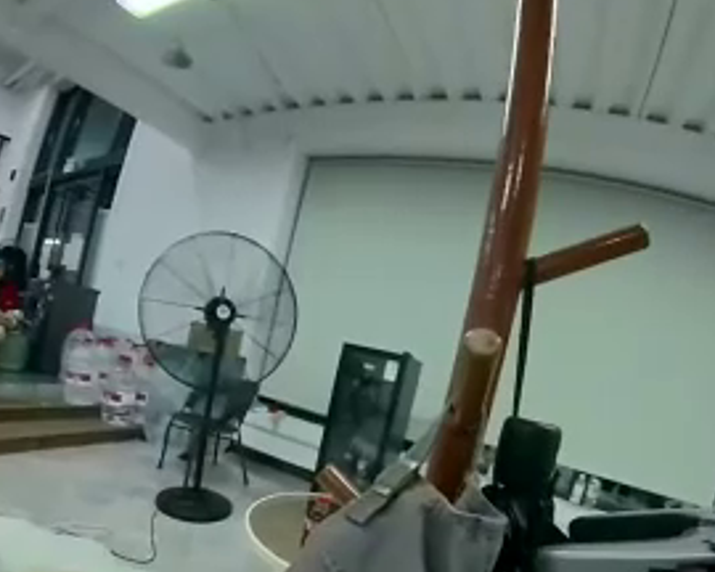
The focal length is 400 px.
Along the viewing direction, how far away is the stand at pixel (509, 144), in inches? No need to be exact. Approx. 11 in
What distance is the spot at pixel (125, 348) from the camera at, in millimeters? Approx. 3043 mm
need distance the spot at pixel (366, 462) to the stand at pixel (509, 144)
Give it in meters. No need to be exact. Approx. 2.05 m
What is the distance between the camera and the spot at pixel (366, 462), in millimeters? Approx. 2043 mm
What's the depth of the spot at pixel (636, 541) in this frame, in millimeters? Approx. 173 mm
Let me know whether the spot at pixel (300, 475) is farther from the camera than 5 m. No
